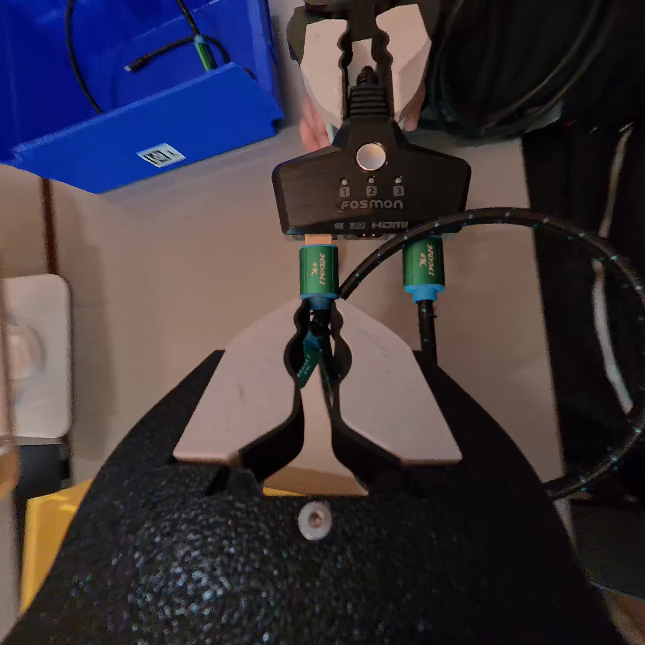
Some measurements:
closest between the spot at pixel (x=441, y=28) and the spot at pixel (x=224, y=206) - the spot at pixel (x=441, y=28)
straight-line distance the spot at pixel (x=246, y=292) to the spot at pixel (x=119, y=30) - 15 inches
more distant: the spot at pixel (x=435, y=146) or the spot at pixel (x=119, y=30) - the spot at pixel (x=119, y=30)
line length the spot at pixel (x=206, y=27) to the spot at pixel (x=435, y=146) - 13 inches
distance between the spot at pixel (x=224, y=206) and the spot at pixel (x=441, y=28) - 10 inches
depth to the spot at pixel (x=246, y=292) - 13 inches
